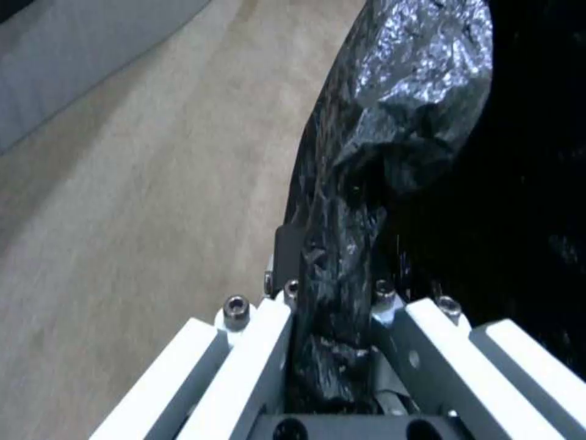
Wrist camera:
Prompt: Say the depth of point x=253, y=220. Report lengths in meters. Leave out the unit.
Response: 0.60

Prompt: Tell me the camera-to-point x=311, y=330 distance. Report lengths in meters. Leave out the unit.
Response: 0.09

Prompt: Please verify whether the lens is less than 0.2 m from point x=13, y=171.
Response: No

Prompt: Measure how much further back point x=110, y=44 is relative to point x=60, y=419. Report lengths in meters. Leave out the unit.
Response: 0.25

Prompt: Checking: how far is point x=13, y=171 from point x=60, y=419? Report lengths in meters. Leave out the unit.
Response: 0.33

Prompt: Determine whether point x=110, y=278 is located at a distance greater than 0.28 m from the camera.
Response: Yes

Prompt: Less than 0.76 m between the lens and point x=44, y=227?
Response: Yes

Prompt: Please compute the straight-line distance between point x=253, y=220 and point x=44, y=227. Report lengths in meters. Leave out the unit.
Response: 0.34

